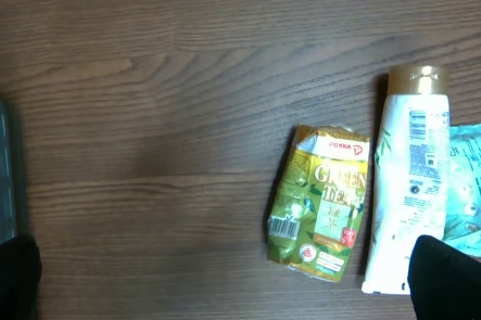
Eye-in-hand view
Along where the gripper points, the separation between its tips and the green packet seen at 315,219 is 17.4 centimeters.
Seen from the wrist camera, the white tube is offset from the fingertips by 17.0 centimeters to the right.
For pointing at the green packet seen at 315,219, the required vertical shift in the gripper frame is down.
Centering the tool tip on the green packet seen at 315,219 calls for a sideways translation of 8.6 centimeters to the right.
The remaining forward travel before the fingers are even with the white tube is 19.7 centimeters.
